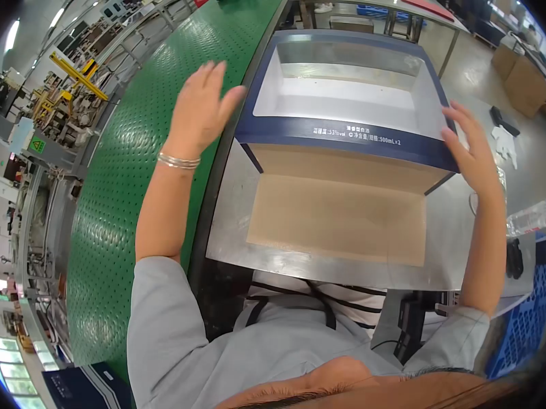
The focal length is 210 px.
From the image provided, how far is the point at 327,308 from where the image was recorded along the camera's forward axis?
0.447 meters

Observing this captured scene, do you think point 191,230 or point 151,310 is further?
point 191,230

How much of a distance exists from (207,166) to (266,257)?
27.2 centimetres

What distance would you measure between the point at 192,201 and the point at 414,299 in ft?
3.540

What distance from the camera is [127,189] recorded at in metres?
0.579

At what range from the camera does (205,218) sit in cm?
47.9

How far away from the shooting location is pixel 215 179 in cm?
50.2

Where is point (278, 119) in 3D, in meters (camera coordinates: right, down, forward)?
(0.009, -0.139, 0.324)

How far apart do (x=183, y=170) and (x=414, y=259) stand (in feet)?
1.509

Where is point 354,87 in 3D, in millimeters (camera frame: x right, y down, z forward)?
(227, -330, 489)

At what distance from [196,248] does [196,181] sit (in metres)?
0.168

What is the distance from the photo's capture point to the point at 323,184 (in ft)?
1.454

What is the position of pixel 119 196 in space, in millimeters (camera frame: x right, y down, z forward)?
(-530, -31, 582)

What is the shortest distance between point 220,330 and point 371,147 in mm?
583

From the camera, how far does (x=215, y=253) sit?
450 mm

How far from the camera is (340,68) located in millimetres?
549

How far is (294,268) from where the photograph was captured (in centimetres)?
40.9

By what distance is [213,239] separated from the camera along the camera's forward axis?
0.463 metres

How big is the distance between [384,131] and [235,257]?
0.379m
